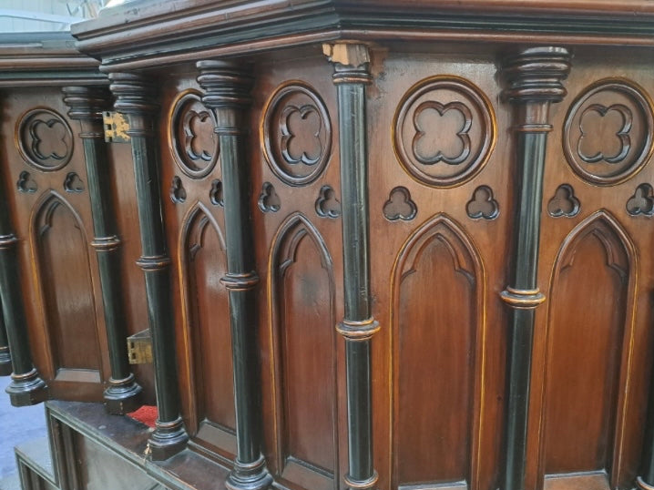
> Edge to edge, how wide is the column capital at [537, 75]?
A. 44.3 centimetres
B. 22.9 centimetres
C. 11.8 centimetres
C.
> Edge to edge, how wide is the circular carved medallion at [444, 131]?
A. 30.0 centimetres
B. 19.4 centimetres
B.
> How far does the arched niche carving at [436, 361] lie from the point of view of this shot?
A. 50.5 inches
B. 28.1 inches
A.
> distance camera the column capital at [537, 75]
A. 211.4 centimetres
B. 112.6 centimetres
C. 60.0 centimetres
B.
